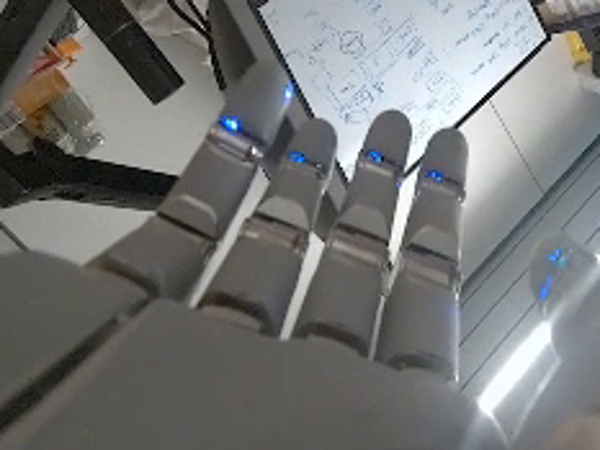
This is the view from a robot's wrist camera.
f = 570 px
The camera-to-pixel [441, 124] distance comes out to 2.2 metres.
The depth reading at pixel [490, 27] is 2.2 metres.
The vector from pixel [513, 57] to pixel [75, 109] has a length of 1.6 metres.
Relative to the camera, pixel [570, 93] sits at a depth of 2.5 metres.
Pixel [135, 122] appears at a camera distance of 2.2 metres.
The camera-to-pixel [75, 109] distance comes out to 1.5 metres.
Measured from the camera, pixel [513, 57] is 2.2 metres away.
